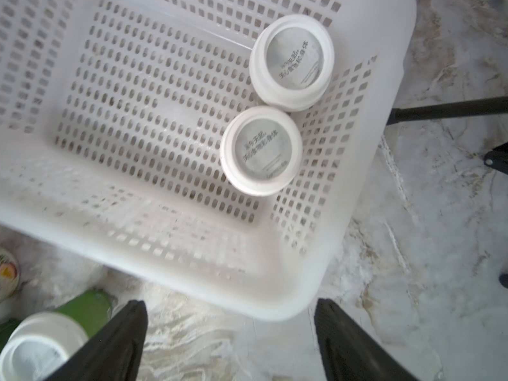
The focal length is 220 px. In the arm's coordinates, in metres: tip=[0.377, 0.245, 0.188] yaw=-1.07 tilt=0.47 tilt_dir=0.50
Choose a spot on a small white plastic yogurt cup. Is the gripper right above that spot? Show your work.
Small white plastic yogurt cup: pixel (261, 146)
Going straight down, the gripper lands at: (232, 242)
Gap right in the picture ≈ 0.023 m
Gap up in the picture ≈ 0.084 m
Picture right, in the arm's axes = (cos(yaw), sin(yaw)) = (cos(-1.07), sin(-1.07)) = (0.480, -0.877)
Picture up, in the arm's axes = (-sin(yaw), cos(yaw)) = (0.877, 0.480)
Move = gap right × picture right + gap up × picture up = 0.023 × (0.480, -0.877) + 0.084 × (0.877, 0.480) = (0.085, 0.020) m
New position = tip + move = (0.377, 0.245) + (0.085, 0.020) = (0.462, 0.265) m
Length of the move = √(0.085² + 0.020²) = 0.087 m
Lined up (within 0.02 m)? 0.087 ≥ 0.02, so no
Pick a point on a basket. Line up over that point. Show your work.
Basket: pixel (88, 97)
Going straight down, the gripper lands at: (232, 242)
Gap right in the picture ≈ -0.171 m
Gap up in the picture ≈ 0.150 m
Picture right, in the arm's axes = (cos(yaw), sin(yaw)) = (cos(-1.07), sin(-1.07)) = (0.480, -0.877)
Picture up, in the arm's axes = (-sin(yaw), cos(yaw)) = (0.877, 0.480)
Move = gap right × picture right + gap up × picture up = -0.171 × (0.480, -0.877) + 0.150 × (0.877, 0.480) = (0.049, 0.222) m
New position = tip + move = (0.377, 0.245) + (0.049, 0.222) = (0.426, 0.467) m
Length of the move = √(0.049² + 0.222²) = 0.227 m
Lined up before the move (within 0.02 m)? 0.227 ≥ 0.02, so no
